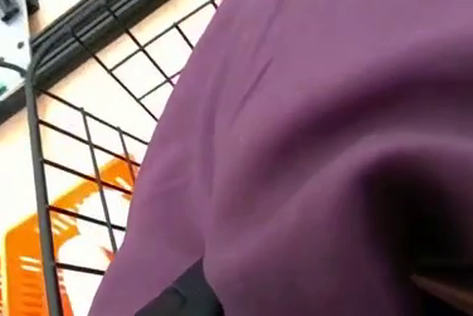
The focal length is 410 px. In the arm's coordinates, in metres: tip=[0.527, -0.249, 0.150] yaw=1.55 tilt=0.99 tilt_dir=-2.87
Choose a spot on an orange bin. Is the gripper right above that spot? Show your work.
Orange bin: at (18, 300)
Going straight down, the gripper lands at: (276, 250)
Gap right in the image ≈ -0.199 m
Gap up in the image ≈ 0.031 m, ignoring height (the point only appears below the landing spot because of the viewpoint)
Image right, in the arm's axes = (cos(yaw), sin(yaw)) = (cos(1.55), sin(1.55)) = (0.021, 1.000)
Image up, in the arm's axes = (-sin(yaw), cos(yaw)) = (-1.000, 0.021)
Move = gap right × image right + gap up × image up = -0.199 × (0.021, 1.000) + 0.031 × (-1.000, 0.021) = (-0.035, -0.198) m
Goal = tip + move = (0.527, -0.249) + (-0.035, -0.198) = (0.492, -0.447) m
Distance to move = √((-0.035)² + (-0.198)²) = 0.201 m
Lined up (within 0.02 m)? 0.201 ≥ 0.02, so no
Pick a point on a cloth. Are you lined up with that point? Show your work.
Cloth: at (393, 152)
Going straight down, the gripper lands at: (276, 250)
Gap right in the image ≈ 0.033 m
Gap up in the image ≈ -0.007 m, ignoring height (the point only appears above the landing spot because of the viewpoint)
Image right, in the arm's axes = (cos(yaw), sin(yaw)) = (cos(1.55), sin(1.55)) = (0.021, 1.000)
Image up, in the arm's axes = (-sin(yaw), cos(yaw)) = (-1.000, 0.021)
Move = gap right × image right + gap up × image up = 0.033 × (0.021, 1.000) + (-0.007) × (-1.000, 0.021) = (0.008, 0.033) m
Goal = tip + move = (0.527, -0.249) + (0.008, 0.033) = (0.535, -0.216) m
Distance to move = √(0.008² + 0.033²) = 0.034 m
Lined up (within 0.02 m)? 0.034 ≥ 0.02, so no
